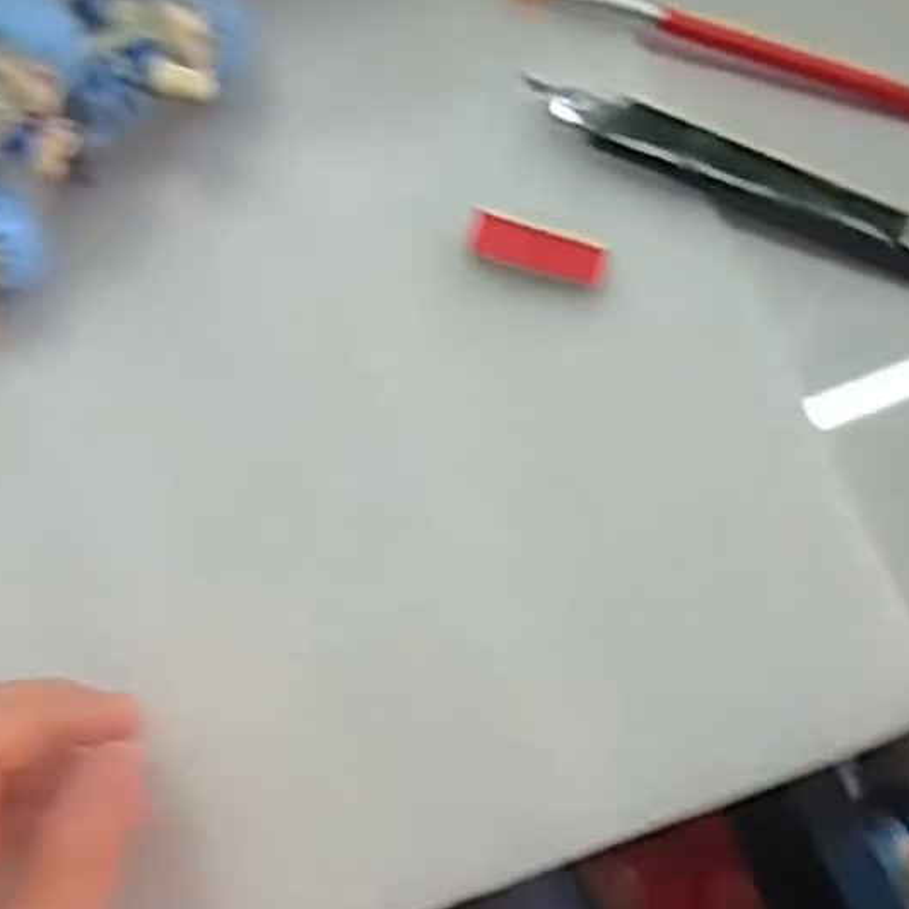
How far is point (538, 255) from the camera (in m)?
0.333
